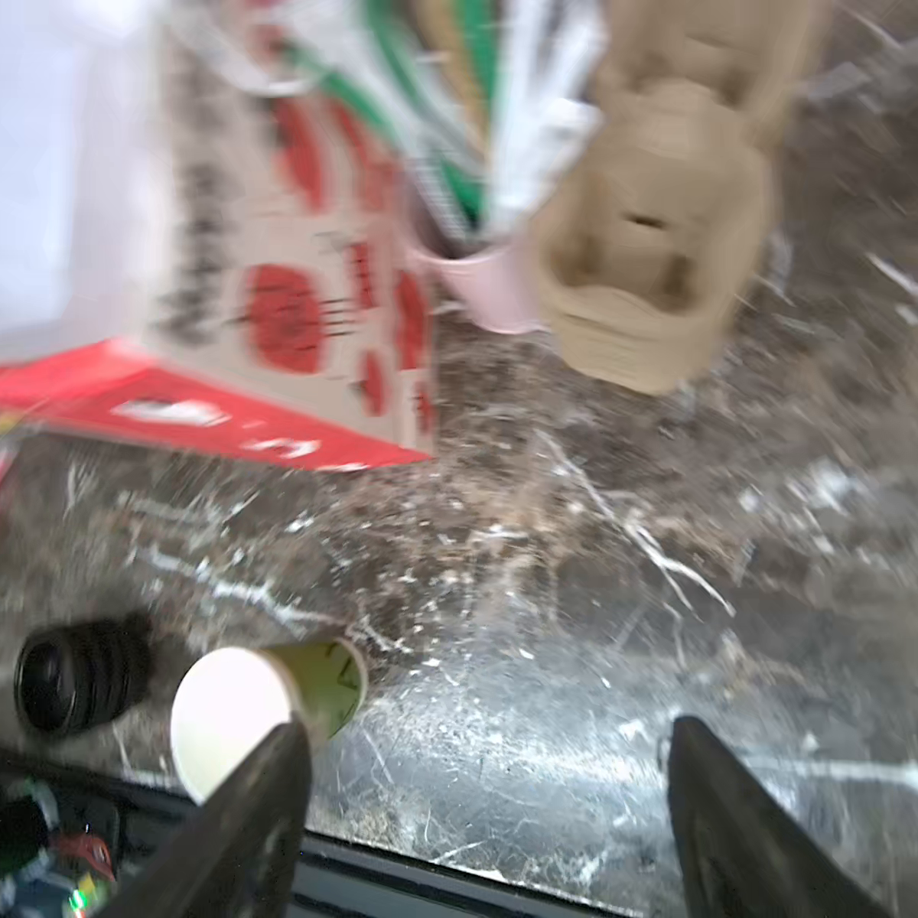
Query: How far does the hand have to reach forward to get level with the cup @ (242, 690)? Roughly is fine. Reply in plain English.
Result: Around 6 inches forward.
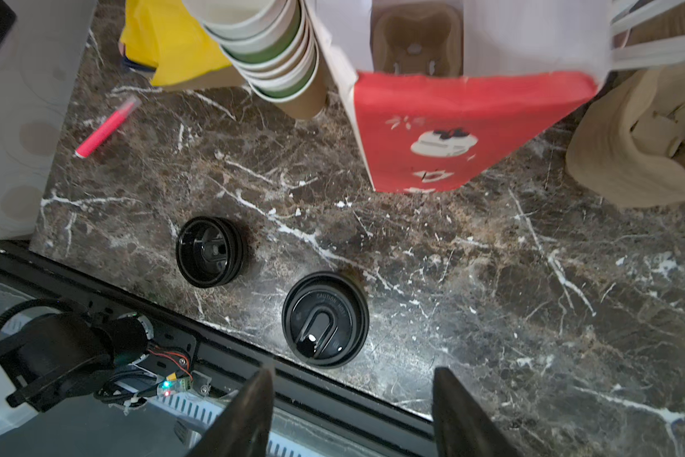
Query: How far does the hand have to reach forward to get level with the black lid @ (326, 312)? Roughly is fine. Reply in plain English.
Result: Around 6 inches forward.
